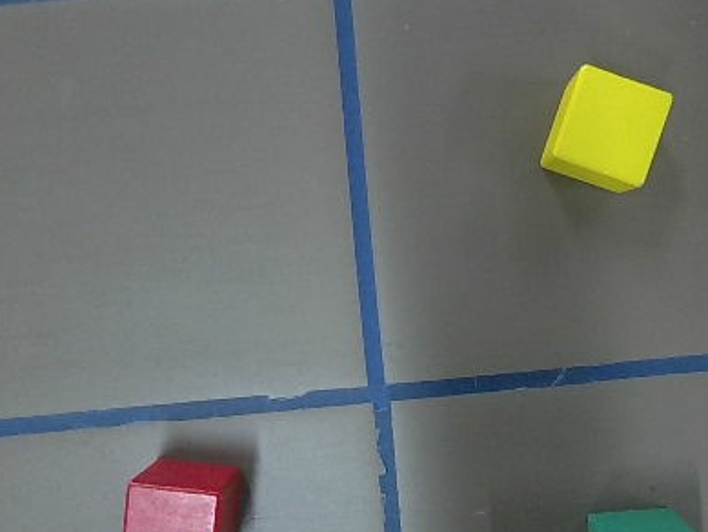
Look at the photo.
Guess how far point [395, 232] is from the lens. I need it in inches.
Depth: 18.7 in.
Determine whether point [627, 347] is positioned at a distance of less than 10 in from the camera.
no
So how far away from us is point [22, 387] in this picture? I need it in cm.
The depth is 49.2 cm.
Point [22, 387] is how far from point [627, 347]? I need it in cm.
The distance is about 34.2 cm.
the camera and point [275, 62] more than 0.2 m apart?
yes
